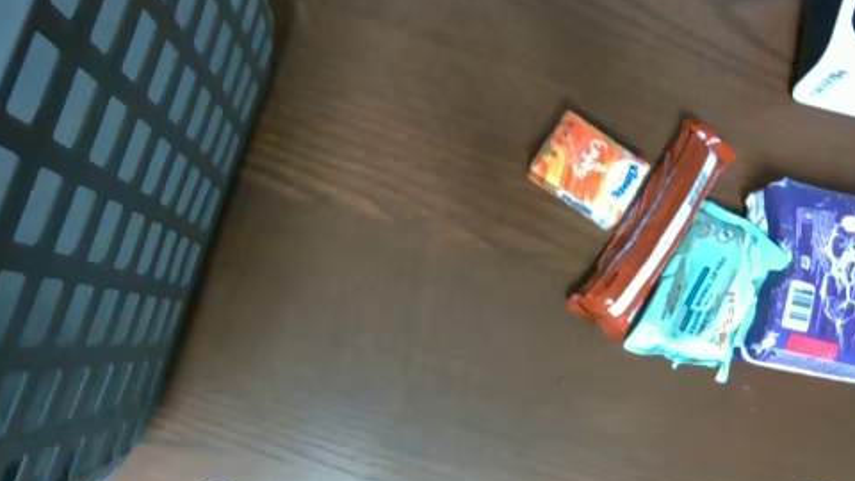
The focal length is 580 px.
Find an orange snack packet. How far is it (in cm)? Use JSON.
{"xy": [585, 168], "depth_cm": 41.3}
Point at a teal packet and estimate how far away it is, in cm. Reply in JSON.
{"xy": [695, 321], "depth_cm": 40.9}
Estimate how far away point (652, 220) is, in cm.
42.6
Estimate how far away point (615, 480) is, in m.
0.431
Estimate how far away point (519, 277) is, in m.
0.432
